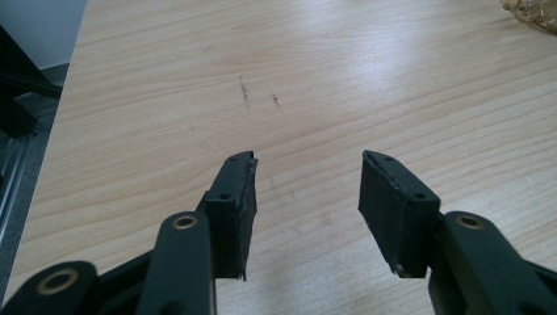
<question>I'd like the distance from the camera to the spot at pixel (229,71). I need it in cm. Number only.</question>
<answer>24.2</answer>
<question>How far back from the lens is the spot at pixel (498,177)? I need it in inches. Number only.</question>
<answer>6.1</answer>
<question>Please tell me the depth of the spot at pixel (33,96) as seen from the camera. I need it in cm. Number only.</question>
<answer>136.0</answer>
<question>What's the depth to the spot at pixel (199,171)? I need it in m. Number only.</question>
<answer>0.181</answer>
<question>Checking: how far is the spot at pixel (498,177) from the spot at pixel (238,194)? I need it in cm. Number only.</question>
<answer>15.4</answer>
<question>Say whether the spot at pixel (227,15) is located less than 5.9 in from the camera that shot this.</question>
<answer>no</answer>
